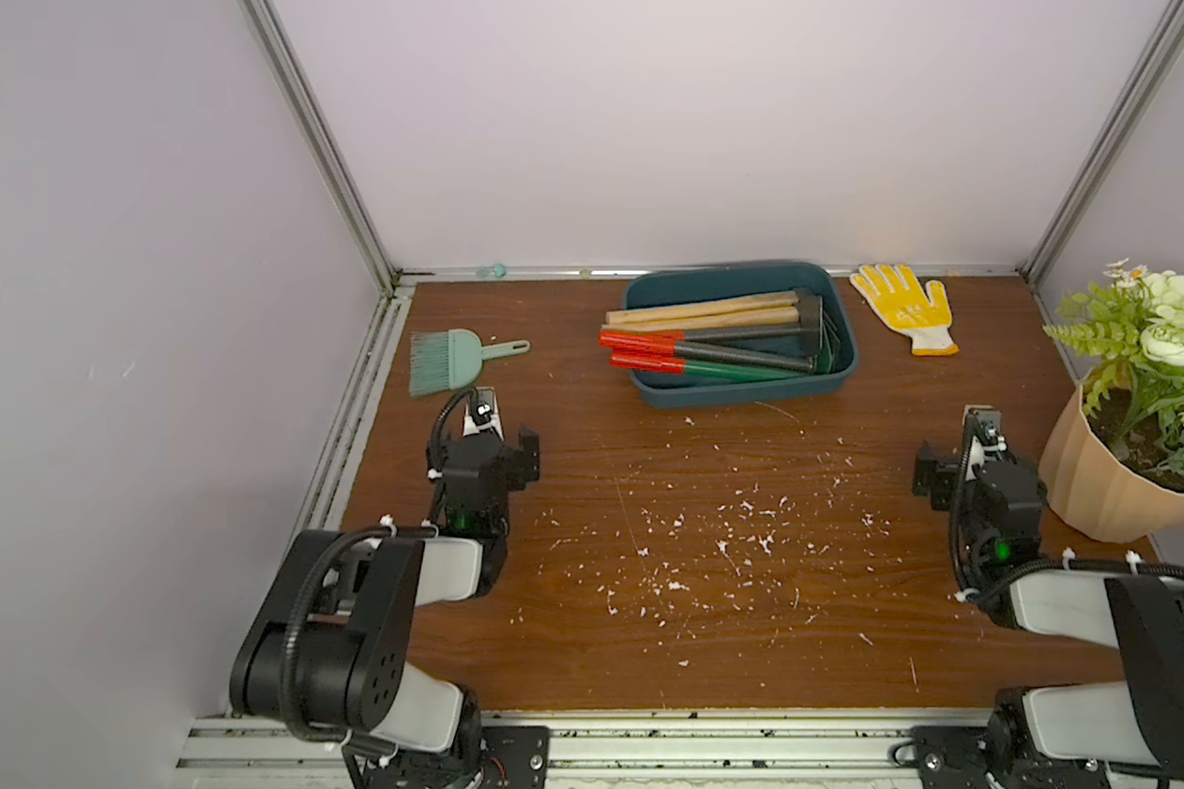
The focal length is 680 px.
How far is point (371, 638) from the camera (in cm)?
45.5
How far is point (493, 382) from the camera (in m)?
1.109
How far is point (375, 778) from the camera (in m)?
0.744
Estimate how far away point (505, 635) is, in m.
0.844
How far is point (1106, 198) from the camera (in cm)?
108.6
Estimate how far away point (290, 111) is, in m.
0.976
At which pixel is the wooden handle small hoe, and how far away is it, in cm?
(808, 311), 113.5 cm
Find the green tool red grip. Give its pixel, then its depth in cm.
(634, 363), 99.5 cm
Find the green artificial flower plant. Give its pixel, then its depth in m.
(1170, 380), 0.744 m
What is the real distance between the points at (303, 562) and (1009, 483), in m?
0.657
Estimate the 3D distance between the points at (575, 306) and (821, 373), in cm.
44.4
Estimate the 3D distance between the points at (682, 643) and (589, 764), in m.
0.164
